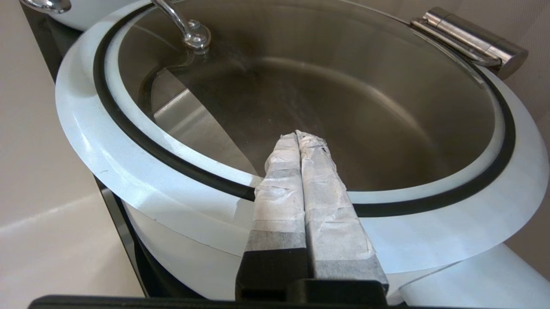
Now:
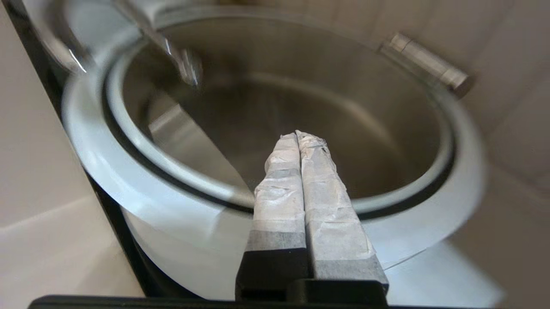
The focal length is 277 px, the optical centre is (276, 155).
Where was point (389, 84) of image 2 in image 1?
[424, 63]
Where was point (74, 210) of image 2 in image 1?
[82, 204]
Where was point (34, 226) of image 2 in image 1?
[40, 221]
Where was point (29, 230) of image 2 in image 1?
[35, 225]
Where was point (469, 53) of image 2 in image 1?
[517, 27]
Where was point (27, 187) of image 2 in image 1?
[34, 180]
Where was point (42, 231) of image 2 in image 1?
[48, 226]
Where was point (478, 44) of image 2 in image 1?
[529, 15]
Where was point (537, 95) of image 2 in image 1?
out of view
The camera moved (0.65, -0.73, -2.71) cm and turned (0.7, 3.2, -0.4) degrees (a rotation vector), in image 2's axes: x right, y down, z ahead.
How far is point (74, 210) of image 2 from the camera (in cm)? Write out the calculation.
In image 1: (82, 204)
Lens distortion: small
With the camera's turn undone = (82, 204) rotated by (-0.7, -3.2, 0.4) degrees = (57, 208)
Disparity in x = 57 - 74 = -17 px
Pixels from centre = 57 - 276 = -219 px
Depth = (focal length · move right - pixels from centre · move ahead) / disparity = (277 · 0.65 - (-219) · (-2.71)) / (-17) = (180.05 - 593.49) / (-17) = -413.44 / (-17) = 24.3 cm
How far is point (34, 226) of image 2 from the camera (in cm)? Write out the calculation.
In image 1: (40, 221)
Lens distortion: small
With the camera's turn undone = (40, 221) rotated by (-0.7, -3.2, 0.4) degrees = (11, 226)
Disparity in x = 11 - 34 = -23 px
Pixels from centre = 11 - 276 = -265 px
Depth = (focal length · move right - pixels from centre · move ahead) / disparity = (277 · 0.65 - (-265) · (-2.71)) / (-23) = (180.05 - 718.15) / (-23) = -538.1 / (-23) = 23.4 cm
